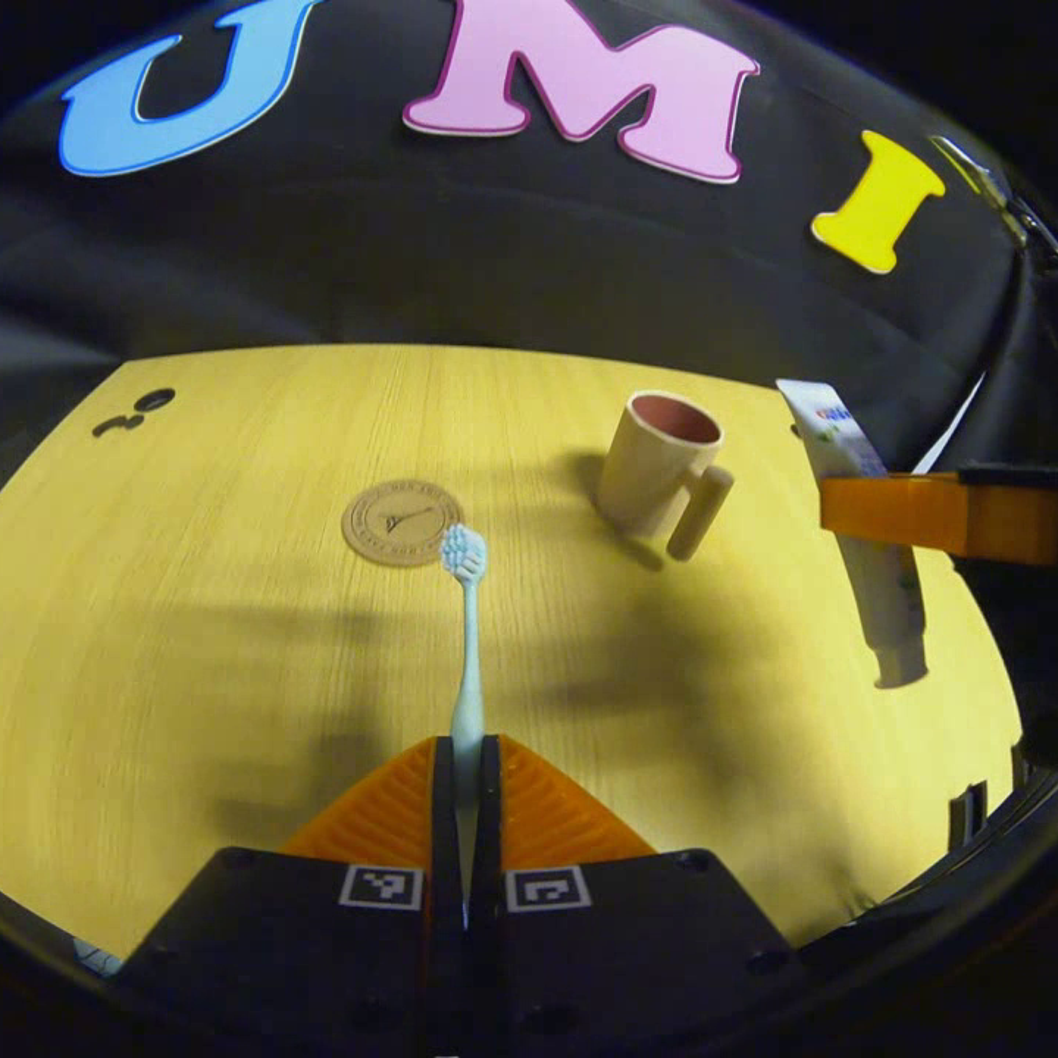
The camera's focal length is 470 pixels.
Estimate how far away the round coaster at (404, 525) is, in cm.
34.7
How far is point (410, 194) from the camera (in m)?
0.354
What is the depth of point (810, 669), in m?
0.264
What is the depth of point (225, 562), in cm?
29.7
